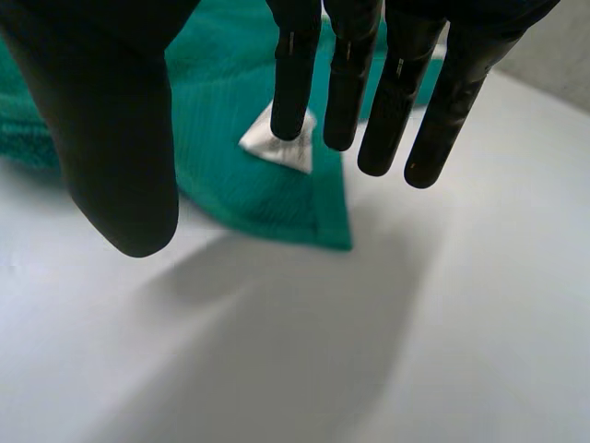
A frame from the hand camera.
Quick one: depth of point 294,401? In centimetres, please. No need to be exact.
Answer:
approximately 13cm
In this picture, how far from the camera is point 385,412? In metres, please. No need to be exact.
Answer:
approximately 0.13m
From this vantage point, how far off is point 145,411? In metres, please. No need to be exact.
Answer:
approximately 0.12m
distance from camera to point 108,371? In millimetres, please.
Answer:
approximately 121mm
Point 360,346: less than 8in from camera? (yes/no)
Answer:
yes
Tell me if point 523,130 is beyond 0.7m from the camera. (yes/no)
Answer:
no
